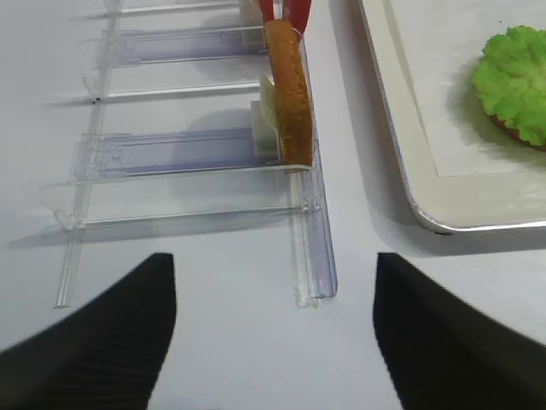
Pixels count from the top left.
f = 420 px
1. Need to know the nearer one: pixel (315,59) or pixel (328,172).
pixel (328,172)
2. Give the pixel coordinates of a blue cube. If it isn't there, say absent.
absent
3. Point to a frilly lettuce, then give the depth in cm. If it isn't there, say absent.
(515,73), 30.4 centimeters
